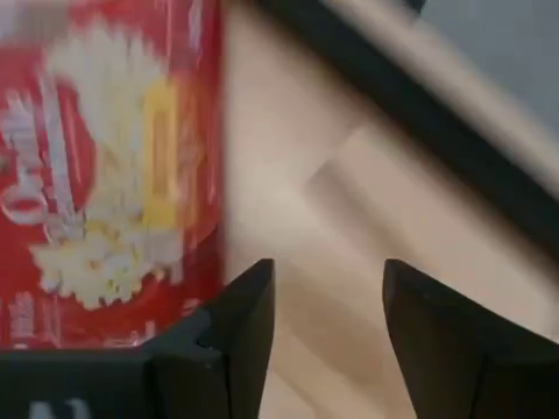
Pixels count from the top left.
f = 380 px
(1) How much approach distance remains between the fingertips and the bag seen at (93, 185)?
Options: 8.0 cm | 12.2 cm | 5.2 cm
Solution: 5.2 cm
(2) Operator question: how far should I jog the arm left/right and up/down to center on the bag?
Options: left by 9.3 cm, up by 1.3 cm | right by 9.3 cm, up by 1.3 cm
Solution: left by 9.3 cm, up by 1.3 cm
